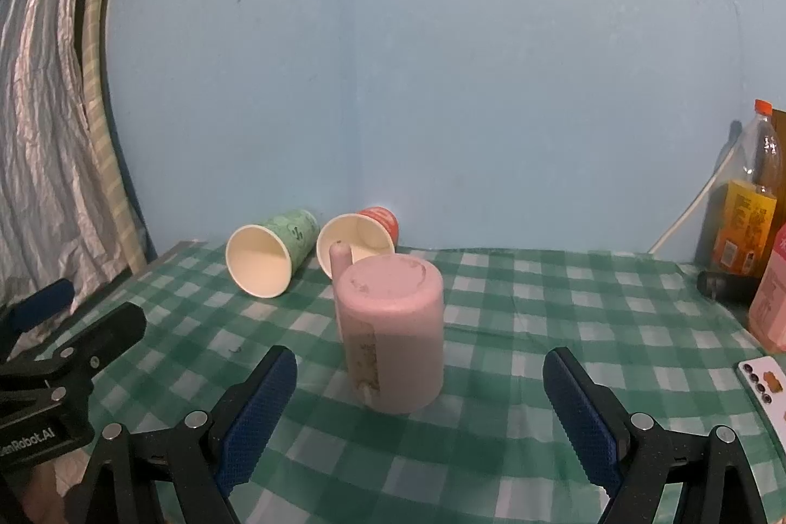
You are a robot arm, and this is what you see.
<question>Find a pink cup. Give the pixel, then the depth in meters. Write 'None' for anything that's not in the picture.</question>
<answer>(x=389, y=331), 0.19 m</answer>
